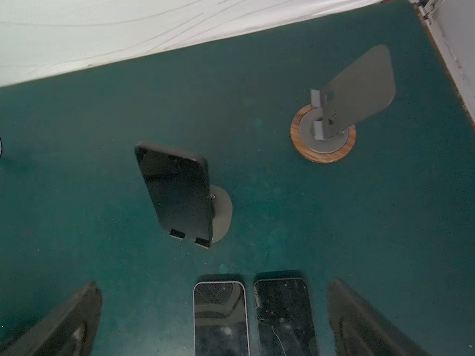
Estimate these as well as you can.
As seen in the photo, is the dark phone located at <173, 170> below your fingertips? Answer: Nope.
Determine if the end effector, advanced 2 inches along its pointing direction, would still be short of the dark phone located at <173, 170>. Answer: yep
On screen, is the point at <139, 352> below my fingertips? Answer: Yep.
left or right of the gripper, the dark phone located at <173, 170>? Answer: Left.
